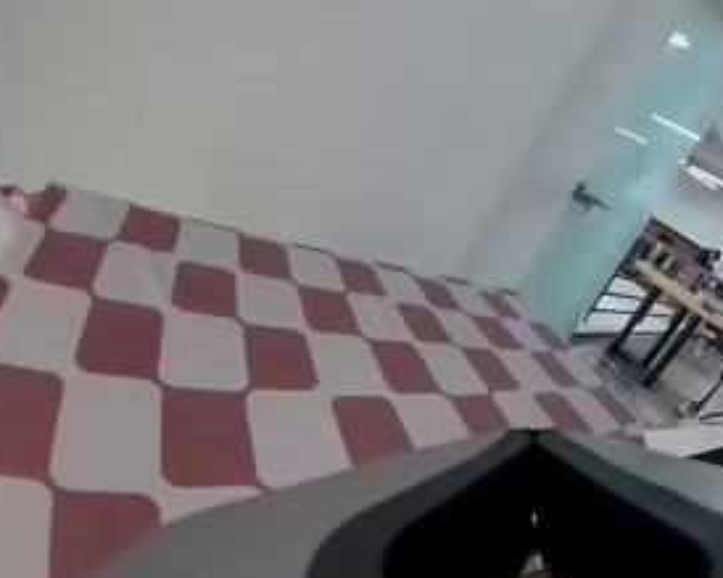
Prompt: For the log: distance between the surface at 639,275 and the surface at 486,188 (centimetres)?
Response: 204.3 cm

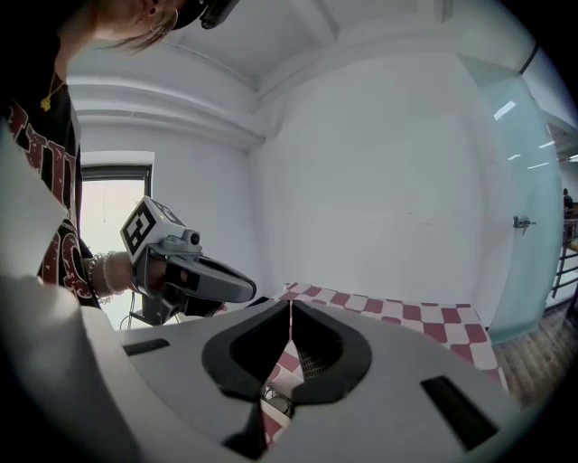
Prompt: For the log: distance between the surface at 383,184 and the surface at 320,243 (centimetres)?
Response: 69.3 cm

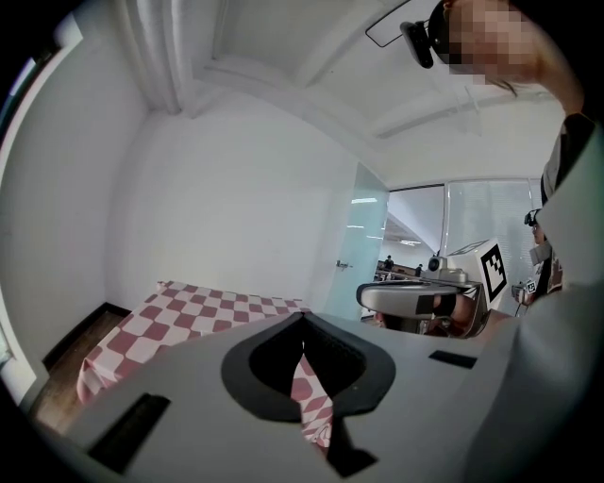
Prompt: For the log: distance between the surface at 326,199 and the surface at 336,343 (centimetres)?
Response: 168.9 cm

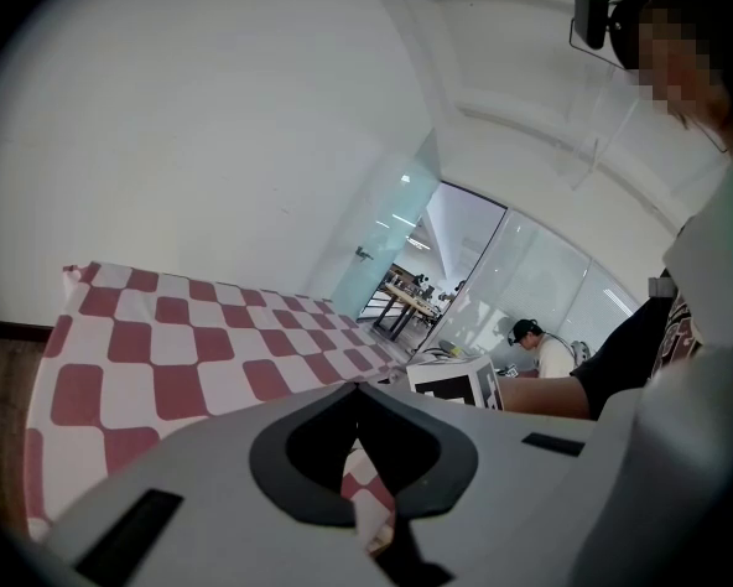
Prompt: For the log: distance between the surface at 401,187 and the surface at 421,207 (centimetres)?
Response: 60.8 cm

